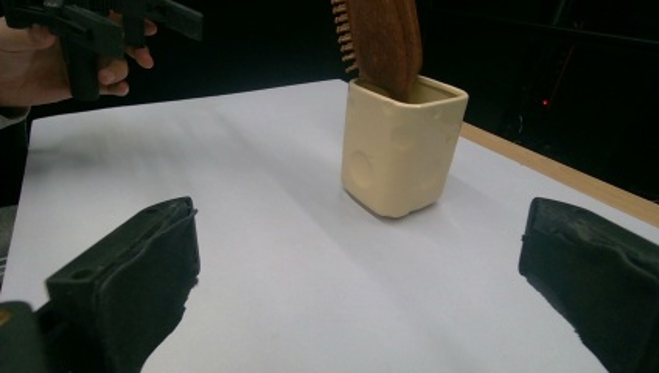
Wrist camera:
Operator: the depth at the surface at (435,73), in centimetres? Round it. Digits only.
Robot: 154
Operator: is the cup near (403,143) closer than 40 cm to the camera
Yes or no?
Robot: Yes.
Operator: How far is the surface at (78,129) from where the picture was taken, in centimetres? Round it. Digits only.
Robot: 43
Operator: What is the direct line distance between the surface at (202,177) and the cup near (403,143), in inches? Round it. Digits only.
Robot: 8
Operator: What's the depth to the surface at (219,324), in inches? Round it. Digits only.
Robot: 8
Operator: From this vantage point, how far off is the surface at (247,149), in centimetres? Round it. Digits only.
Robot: 41
